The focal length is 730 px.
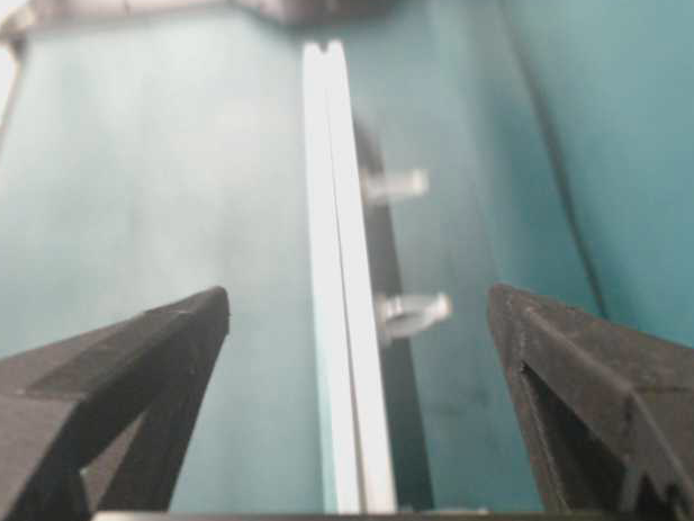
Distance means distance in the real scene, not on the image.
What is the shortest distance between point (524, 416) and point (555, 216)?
1.330 ft

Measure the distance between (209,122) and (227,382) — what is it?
9.55 inches

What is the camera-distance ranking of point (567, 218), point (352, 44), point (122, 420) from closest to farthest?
1. point (122, 420)
2. point (567, 218)
3. point (352, 44)

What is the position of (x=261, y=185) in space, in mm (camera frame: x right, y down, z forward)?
(-65, -58, 560)

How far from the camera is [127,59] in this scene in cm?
66.2

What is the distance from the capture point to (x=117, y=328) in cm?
12.1

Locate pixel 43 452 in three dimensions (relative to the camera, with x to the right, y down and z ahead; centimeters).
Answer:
(-3.4, 2.1, 8.1)

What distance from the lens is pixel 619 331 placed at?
113 mm

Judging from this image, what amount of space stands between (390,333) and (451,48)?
28.5cm

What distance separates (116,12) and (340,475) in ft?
1.738

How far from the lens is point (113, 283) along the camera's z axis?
0.516m

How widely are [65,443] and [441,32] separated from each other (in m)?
0.610

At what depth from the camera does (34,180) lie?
0.583m

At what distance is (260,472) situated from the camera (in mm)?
423

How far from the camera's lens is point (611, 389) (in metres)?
0.091

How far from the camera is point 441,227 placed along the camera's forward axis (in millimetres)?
517

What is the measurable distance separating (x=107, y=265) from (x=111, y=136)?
0.134 metres

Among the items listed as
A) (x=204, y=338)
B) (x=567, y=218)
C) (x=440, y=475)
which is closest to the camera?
(x=204, y=338)

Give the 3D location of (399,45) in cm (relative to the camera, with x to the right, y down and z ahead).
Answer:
(4.6, -18.7, 63.8)

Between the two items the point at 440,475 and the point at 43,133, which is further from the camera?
the point at 43,133

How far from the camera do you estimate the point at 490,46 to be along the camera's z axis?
0.626m

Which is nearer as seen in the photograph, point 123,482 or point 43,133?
point 123,482

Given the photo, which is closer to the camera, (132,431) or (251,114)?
(132,431)
